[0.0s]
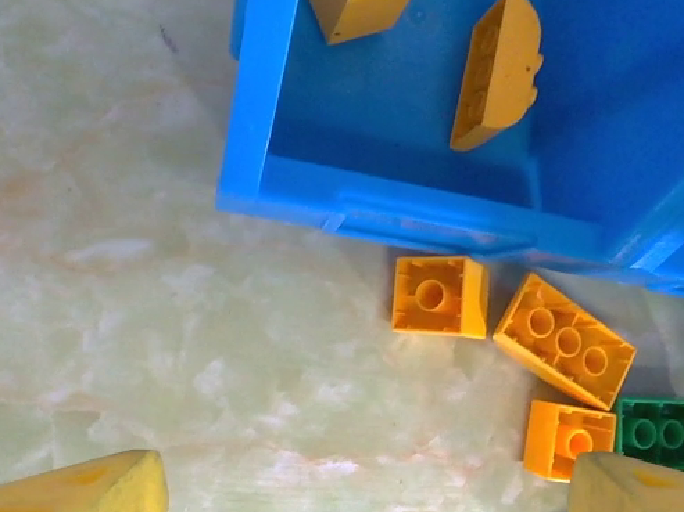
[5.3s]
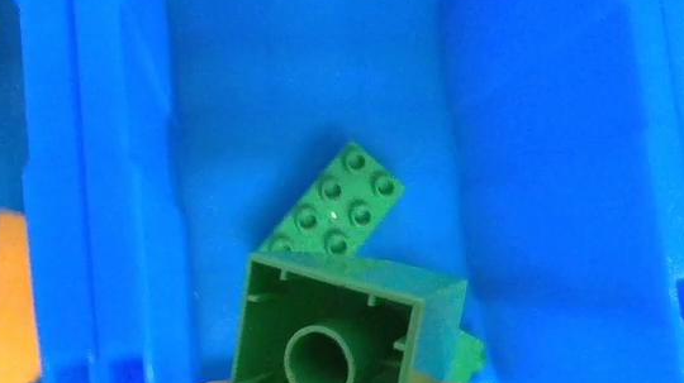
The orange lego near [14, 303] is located 13.1 cm from the end effector's fingertips.
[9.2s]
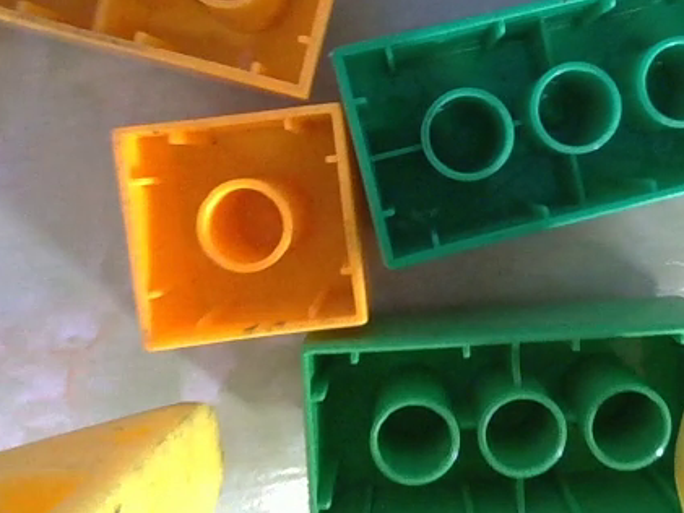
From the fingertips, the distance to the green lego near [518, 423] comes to 1.5 cm.
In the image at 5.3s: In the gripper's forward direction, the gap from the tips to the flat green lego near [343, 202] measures 11.8 cm.
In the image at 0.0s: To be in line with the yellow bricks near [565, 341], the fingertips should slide 8.8 cm right.
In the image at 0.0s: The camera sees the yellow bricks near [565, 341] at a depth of 24.3 cm.
